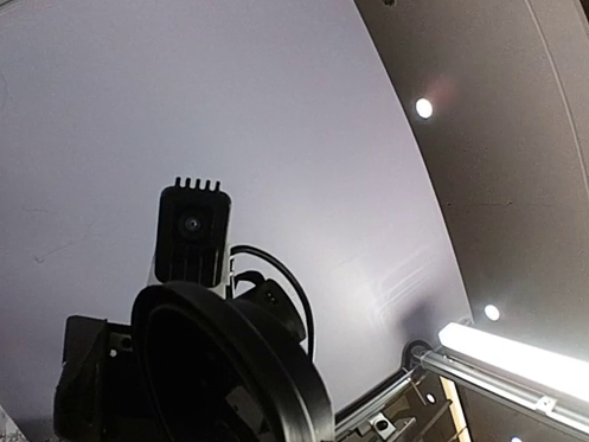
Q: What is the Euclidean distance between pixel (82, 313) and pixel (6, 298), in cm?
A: Best guess: 13.7 centimetres.
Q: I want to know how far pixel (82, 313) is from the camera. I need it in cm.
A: Close to 58.7 centimetres.
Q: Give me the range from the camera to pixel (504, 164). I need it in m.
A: Looks like 1.814 metres.
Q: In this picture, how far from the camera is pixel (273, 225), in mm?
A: I'd say 716 millimetres.
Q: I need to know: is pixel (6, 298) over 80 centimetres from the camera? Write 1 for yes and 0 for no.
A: 0
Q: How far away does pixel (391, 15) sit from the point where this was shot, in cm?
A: Approximately 196.7 centimetres.
